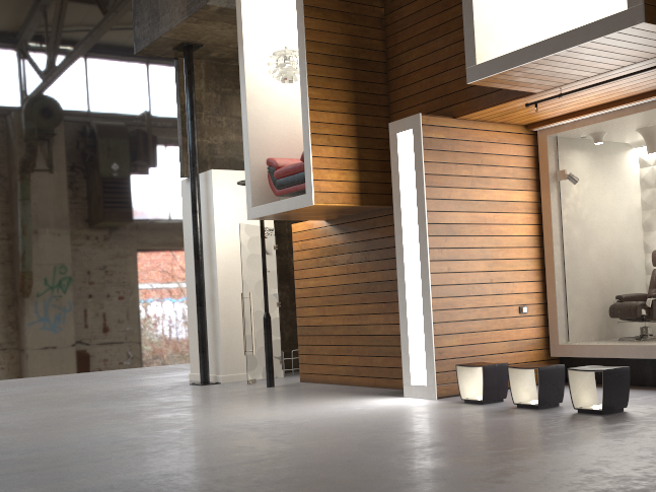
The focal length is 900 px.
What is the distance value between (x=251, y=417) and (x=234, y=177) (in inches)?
224

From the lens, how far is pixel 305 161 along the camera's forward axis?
34.1 ft

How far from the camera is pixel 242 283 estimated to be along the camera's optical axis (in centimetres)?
1282

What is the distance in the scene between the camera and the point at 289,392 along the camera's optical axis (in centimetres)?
1139

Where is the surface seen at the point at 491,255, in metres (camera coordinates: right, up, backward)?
(1.85, -0.10, -10.11)

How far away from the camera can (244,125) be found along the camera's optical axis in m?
11.6

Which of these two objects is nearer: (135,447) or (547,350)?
(135,447)

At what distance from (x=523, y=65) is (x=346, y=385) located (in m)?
5.41

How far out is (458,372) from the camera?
29.9 feet

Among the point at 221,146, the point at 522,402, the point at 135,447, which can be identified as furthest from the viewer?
the point at 221,146

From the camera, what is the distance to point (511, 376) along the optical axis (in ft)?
27.8

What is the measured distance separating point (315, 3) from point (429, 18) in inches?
52.3

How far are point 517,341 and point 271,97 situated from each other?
4.48 metres

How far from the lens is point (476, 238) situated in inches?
394

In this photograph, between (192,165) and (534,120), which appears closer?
(534,120)

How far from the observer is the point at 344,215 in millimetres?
11664

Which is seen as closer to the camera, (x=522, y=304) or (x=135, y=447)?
(x=135, y=447)

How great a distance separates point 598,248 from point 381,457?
574 centimetres

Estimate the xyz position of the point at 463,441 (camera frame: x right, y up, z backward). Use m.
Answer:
(1.01, -1.45, -6.57)

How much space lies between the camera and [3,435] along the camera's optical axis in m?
8.63

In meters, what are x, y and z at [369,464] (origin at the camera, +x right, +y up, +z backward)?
(0.28, -1.44, -5.88)

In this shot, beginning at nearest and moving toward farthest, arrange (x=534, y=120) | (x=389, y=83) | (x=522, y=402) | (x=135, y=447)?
(x=135, y=447) → (x=522, y=402) → (x=534, y=120) → (x=389, y=83)

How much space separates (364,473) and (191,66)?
30.8 ft
